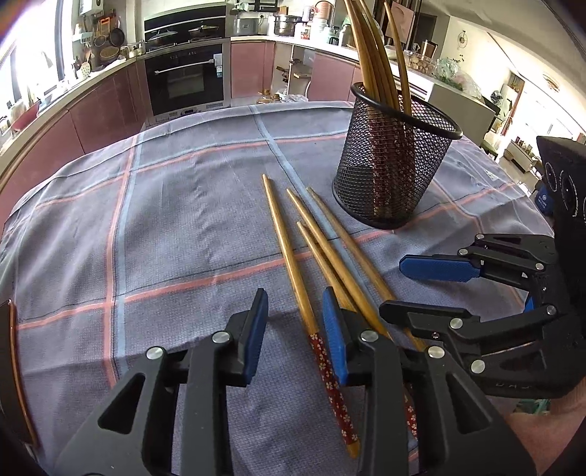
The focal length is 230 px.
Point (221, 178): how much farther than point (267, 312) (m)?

About 0.076m.

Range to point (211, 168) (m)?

Its depth is about 0.203m.

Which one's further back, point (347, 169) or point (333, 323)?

The farther one is point (347, 169).

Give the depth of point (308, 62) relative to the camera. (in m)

1.186m, roughly.

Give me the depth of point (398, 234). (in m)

Depth: 0.177m.

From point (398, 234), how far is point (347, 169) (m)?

Approximately 0.069m.

